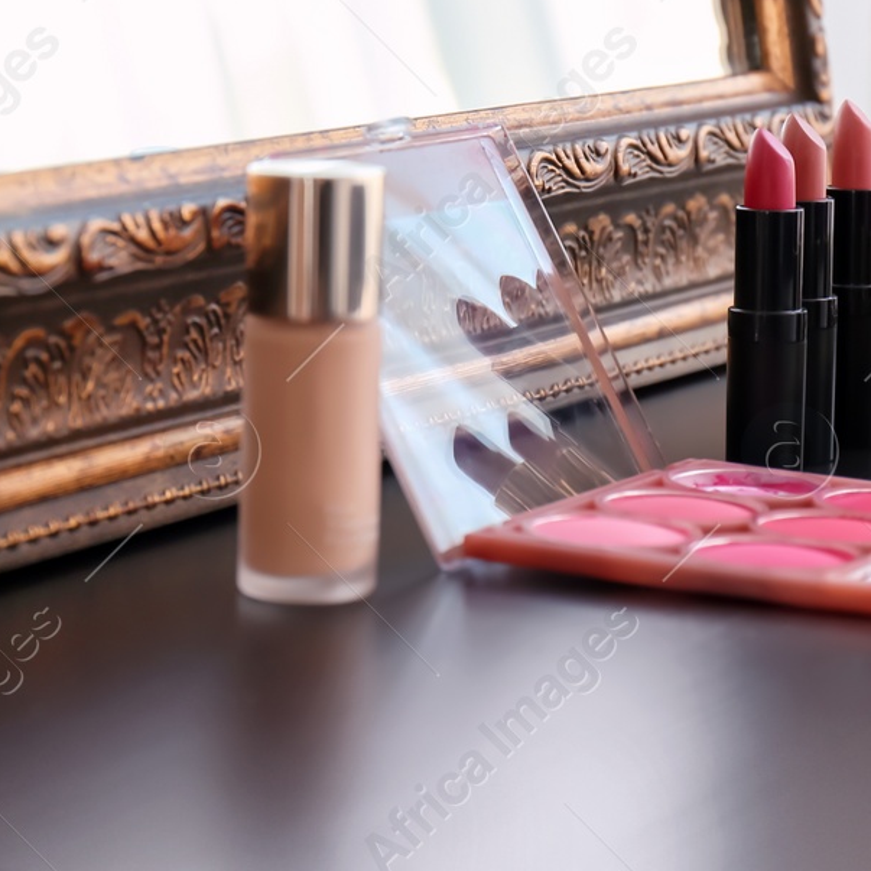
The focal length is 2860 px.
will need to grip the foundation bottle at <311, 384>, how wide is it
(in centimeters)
Roughly 2.6 cm
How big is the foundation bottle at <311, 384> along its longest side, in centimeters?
Roughly 8.6 cm
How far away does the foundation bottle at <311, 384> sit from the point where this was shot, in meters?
Roughly 0.553 m
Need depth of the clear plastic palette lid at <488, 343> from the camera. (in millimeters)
Roughly 632 mm
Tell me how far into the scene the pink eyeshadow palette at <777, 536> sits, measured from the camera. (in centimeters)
Roughly 59.8 cm
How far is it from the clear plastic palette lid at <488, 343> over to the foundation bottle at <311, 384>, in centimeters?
Roughly 8.6 cm
